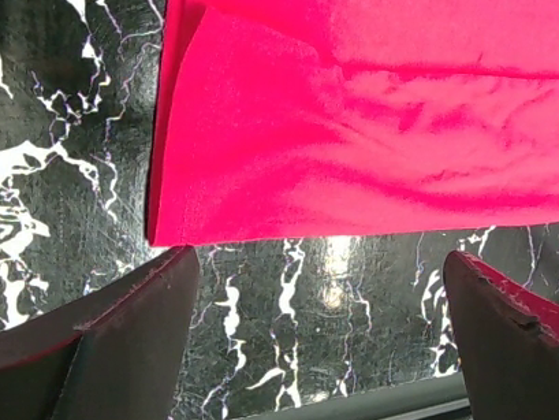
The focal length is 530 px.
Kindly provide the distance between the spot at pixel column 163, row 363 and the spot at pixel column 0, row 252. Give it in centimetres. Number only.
15.4
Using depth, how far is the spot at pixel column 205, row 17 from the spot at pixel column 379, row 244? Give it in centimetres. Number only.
16.7
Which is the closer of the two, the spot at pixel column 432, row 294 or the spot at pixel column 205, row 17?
spot at pixel column 205, row 17
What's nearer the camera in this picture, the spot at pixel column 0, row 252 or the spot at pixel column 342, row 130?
spot at pixel column 0, row 252
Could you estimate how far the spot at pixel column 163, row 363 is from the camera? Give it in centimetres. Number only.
12.1
